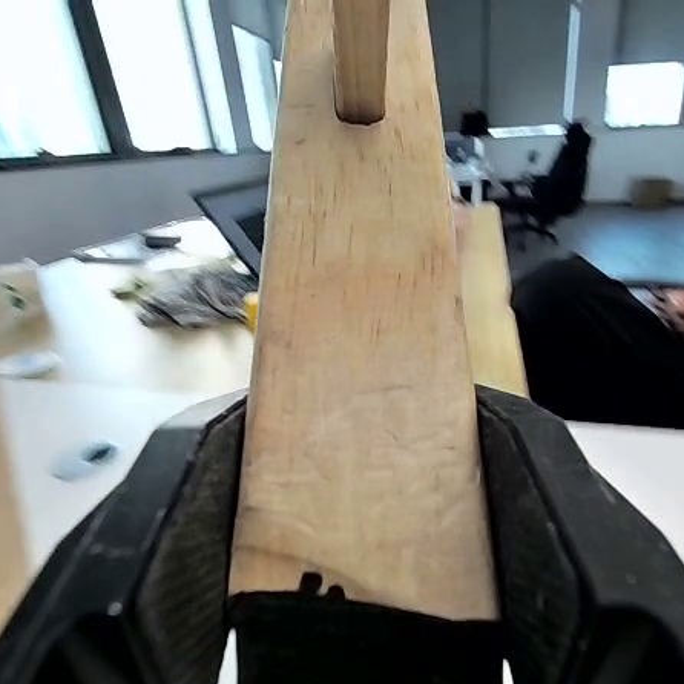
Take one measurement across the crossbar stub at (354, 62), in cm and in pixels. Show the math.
Real size ≈ 1.1 cm
Opposite edges: (335, 62), (385, 62)
Size in the image = 385 − 335 = 50 px
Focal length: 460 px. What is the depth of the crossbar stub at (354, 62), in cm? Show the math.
Depth = focal length × real size ÷ size in the image = 460 × 1.1 ÷ 50 = 10.1 cm
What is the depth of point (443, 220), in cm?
10.2
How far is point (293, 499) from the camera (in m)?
0.08
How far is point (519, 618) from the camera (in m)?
0.06
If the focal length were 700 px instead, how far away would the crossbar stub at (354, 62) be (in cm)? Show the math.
Depth = focal length × real size ÷ size in the image = 700 × 1.1 ÷ 50 = 15.4 cm
